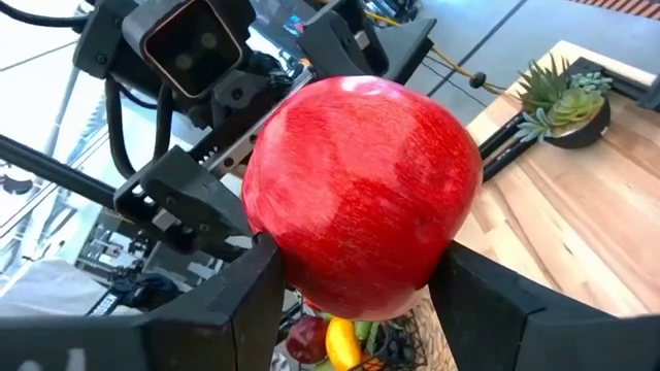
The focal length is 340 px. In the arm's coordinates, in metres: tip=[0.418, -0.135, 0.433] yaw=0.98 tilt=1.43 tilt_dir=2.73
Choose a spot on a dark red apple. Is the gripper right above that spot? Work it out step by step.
Dark red apple: at (363, 180)
Spot straight below the gripper: (359, 245)
Offset right in the image ≈ 0.022 m
Offset up in the image ≈ -0.008 m (measured parallel to the ground, though from here the point appears above the landing spot)
Image right, in the arm's axes = (cos(yaw), sin(yaw)) = (cos(0.98), sin(0.98)) = (0.557, 0.830)
Image up, in the arm's axes = (-sin(yaw), cos(yaw)) = (-0.830, 0.557)
Move = offset right · image right + offset up · image up = 0.022 · (0.557, 0.830) + (-0.008) · (-0.830, 0.557) = (0.019, 0.014) m
Goal = tip + move = (0.418, -0.135) + (0.019, 0.014) = (0.437, -0.121) m
Distance to move = √(0.019² + 0.014²) = 0.024 m
Lined up (within 0.02 m)? 0.024 ≥ 0.02, so no
